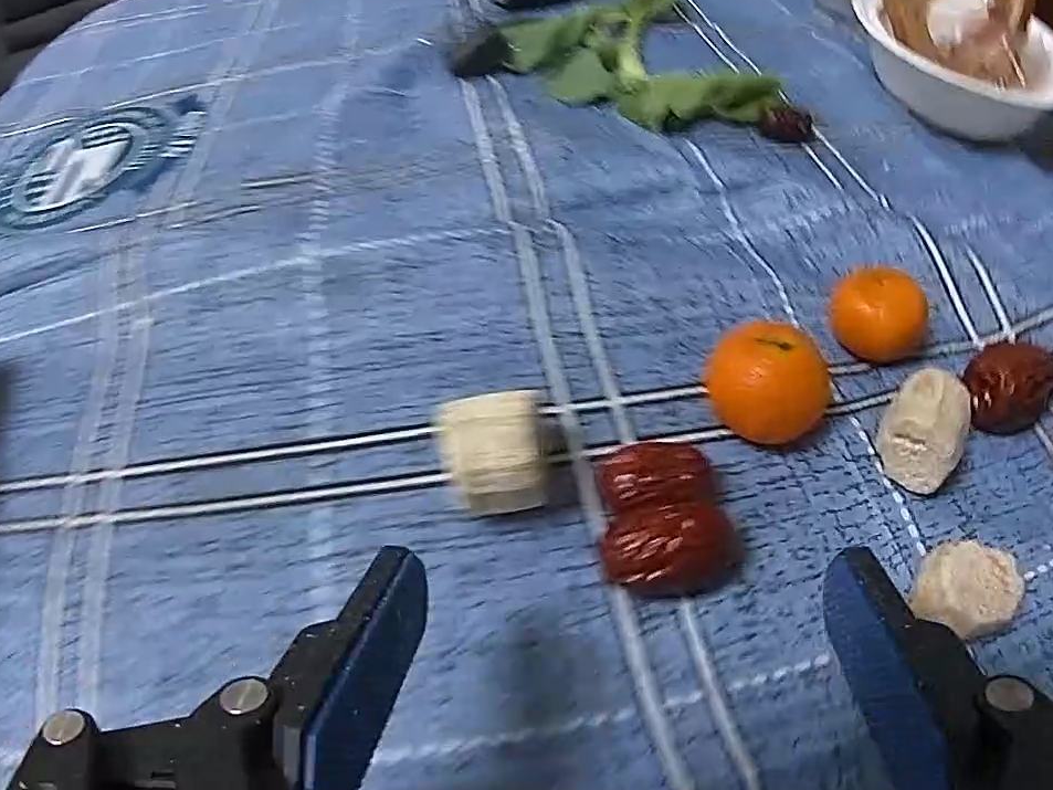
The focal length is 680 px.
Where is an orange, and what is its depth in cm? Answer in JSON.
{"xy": [768, 382], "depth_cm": 17.8}
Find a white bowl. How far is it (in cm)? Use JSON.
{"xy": [958, 103], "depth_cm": 31.7}
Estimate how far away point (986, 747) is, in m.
0.067
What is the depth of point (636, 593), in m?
0.158
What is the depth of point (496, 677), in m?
0.141
